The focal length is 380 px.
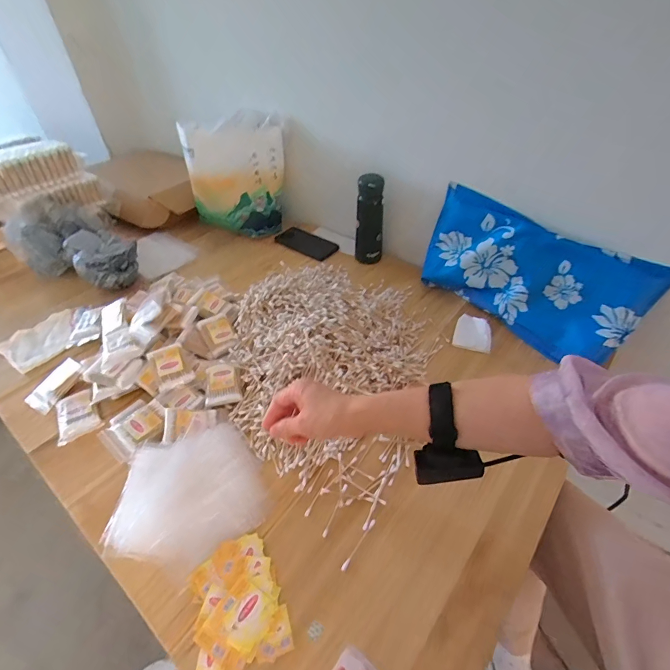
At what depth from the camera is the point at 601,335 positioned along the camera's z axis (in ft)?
1.916

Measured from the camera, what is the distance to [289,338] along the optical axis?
0.594 m

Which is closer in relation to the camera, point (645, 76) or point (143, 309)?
point (645, 76)

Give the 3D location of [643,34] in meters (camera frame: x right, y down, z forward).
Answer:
(0.195, -0.190, 0.242)

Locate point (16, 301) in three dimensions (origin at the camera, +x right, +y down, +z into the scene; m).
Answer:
(-0.824, -0.086, 0.991)

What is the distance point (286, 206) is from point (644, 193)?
0.706 metres

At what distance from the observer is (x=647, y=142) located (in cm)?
39.0

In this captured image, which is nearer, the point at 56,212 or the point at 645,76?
the point at 645,76

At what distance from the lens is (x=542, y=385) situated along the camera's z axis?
338 millimetres

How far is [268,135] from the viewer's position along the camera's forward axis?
31.75 inches

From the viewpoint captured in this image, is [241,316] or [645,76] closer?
[645,76]

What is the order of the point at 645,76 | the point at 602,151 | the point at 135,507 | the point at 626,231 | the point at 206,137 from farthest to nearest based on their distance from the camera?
the point at 206,137, the point at 626,231, the point at 135,507, the point at 602,151, the point at 645,76

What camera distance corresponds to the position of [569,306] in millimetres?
602

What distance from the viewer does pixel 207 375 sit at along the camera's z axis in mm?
618

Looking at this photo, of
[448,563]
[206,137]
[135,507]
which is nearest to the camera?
[135,507]

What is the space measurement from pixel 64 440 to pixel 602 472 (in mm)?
663

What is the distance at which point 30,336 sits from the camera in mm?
727

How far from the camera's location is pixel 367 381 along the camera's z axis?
585mm

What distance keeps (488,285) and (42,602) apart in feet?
3.781

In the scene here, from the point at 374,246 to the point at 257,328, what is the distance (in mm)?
300

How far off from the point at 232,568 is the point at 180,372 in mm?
299

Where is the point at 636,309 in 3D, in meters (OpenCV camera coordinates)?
(0.439, -0.037, 0.556)

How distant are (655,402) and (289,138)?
79.8 cm
